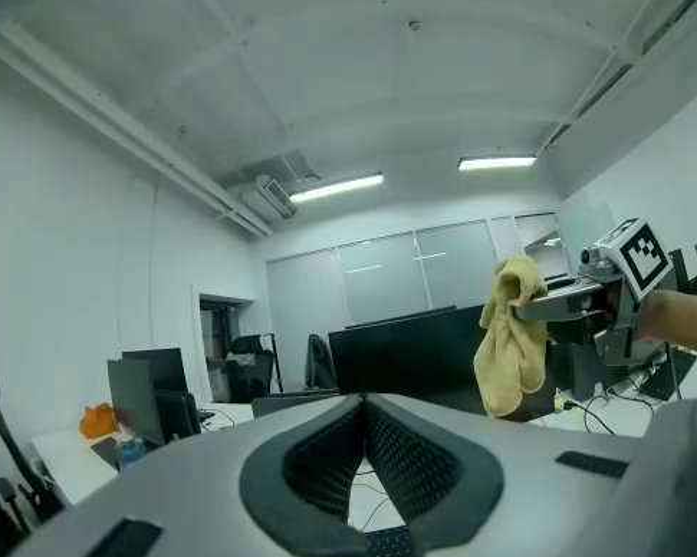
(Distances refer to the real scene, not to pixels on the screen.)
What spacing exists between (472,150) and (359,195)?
2063 mm

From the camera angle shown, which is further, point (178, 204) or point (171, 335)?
point (178, 204)

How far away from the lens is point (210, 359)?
2424 mm

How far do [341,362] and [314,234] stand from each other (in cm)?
294.9

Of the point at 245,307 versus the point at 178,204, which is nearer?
the point at 178,204

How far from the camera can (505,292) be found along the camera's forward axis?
22.4 cm

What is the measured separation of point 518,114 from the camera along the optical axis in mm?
2126

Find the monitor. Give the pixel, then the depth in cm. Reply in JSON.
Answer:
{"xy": [404, 349], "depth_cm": 53.5}

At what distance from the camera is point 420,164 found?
323.7 cm

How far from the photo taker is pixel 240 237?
10.429 feet

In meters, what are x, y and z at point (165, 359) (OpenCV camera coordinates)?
(-1.025, 0.440, 0.960)

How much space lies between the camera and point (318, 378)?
1.437m

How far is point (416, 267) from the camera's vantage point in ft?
9.908

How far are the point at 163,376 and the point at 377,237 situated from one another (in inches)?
114.61

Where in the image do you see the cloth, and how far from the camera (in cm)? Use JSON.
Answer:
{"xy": [513, 336], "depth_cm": 21.7}

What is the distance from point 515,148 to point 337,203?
128.97 inches

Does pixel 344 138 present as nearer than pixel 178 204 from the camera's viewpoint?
No

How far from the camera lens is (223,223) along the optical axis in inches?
111.03

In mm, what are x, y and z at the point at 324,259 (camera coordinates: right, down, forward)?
(-367, -294, 3238)
